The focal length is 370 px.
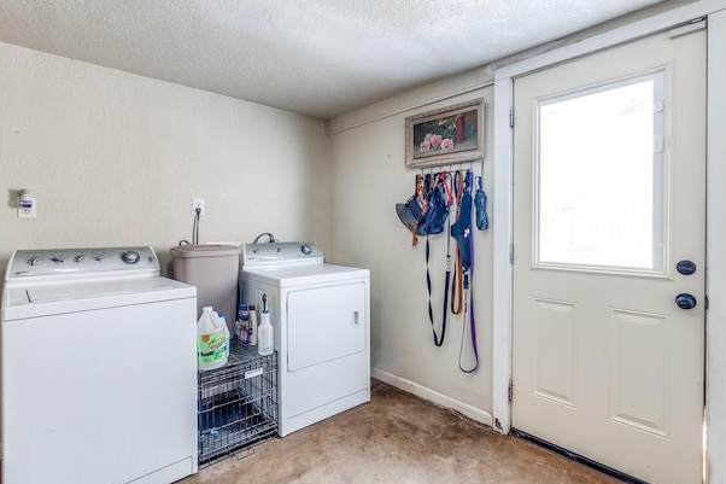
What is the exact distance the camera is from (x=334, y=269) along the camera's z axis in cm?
250

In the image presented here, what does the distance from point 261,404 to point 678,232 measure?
230 centimetres

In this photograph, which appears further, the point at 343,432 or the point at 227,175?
the point at 227,175

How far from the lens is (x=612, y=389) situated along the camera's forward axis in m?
1.77

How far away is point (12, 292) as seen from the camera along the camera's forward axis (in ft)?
5.04

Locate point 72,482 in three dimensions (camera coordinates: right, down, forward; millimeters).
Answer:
(-1150, 950, 1432)

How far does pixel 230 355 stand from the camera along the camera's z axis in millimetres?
2038

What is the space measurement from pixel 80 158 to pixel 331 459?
2.17 m

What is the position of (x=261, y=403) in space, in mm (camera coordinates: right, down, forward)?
(-621, 980, 2217)

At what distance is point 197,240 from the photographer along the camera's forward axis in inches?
99.1

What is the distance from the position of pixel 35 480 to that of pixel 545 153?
267 cm

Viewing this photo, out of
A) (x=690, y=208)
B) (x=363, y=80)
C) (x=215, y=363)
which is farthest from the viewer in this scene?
(x=363, y=80)

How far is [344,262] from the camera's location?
3.19 m

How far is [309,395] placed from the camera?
2.18 m

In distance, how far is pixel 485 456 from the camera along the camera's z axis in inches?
75.1

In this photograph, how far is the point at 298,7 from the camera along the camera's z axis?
159 centimetres

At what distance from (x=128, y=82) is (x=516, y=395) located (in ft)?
9.72

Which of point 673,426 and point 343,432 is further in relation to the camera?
point 343,432

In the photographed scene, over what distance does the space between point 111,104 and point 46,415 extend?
1.71 metres

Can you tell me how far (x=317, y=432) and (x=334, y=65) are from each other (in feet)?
7.07

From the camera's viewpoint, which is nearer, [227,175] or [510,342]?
[510,342]

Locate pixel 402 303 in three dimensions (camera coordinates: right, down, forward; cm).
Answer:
(29, 45, 271)

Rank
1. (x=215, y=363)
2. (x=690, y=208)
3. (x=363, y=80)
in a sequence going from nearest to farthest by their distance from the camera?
(x=690, y=208) < (x=215, y=363) < (x=363, y=80)
